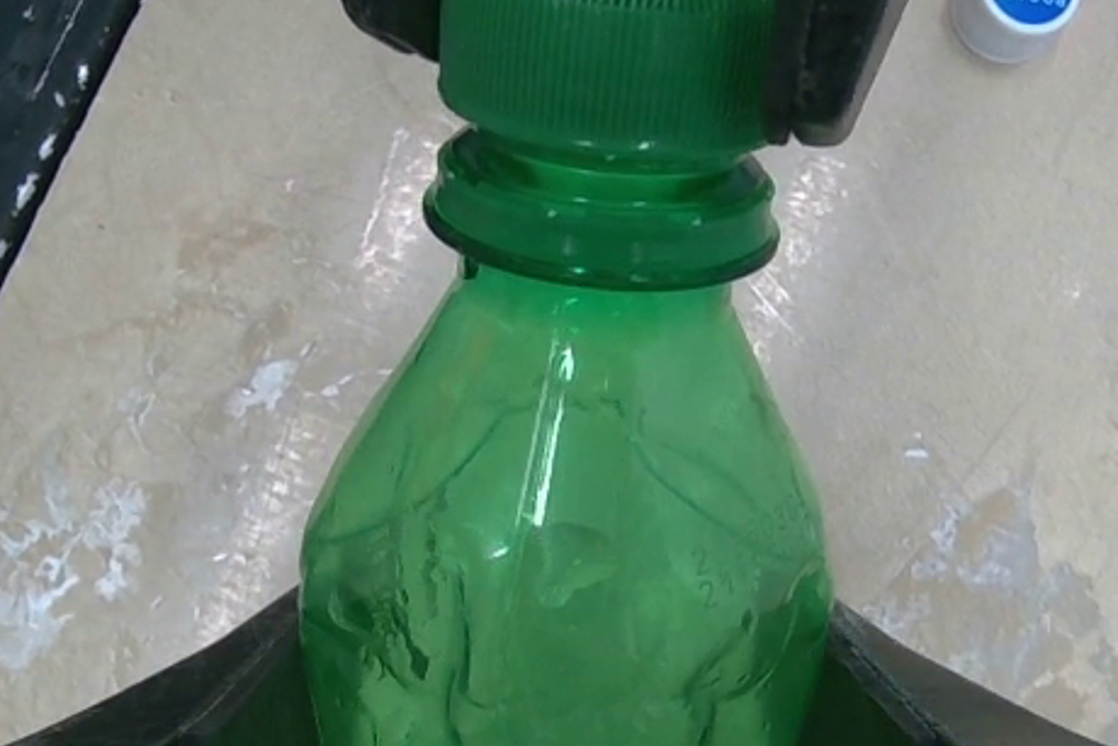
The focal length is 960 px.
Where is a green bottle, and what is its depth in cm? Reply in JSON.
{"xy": [569, 594], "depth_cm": 9.0}
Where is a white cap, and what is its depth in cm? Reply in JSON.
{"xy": [1014, 1], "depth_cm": 25.3}
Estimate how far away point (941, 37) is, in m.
0.267
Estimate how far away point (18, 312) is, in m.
0.241
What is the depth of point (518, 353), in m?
0.088
